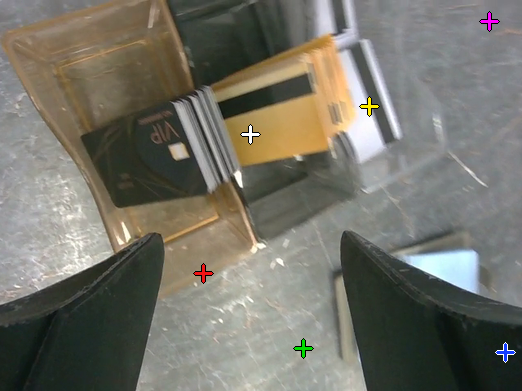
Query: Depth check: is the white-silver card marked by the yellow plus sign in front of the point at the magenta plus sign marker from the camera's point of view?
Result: Yes.
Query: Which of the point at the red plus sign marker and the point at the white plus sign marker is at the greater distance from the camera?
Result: point at the red plus sign marker
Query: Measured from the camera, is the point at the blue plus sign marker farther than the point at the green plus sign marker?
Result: No.
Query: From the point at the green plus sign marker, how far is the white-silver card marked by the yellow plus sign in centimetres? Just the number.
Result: 23.2
